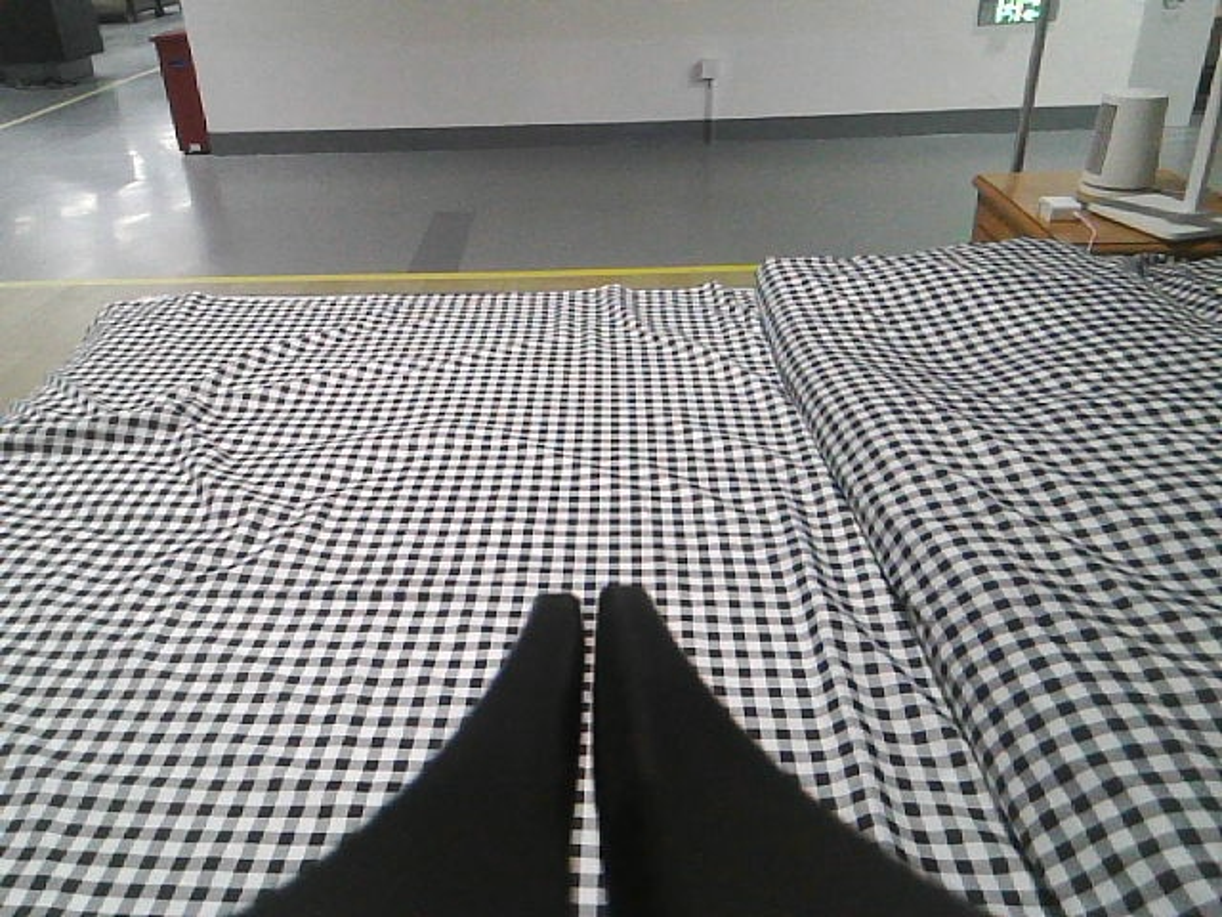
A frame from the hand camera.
Along the viewing direction, how far away is the white cylinder @ (1121, 161) in meters? A rough figure will do. about 1.8m
The length of the white cylinder @ (1121, 161) is what in meters? A rough figure will do. about 0.2m
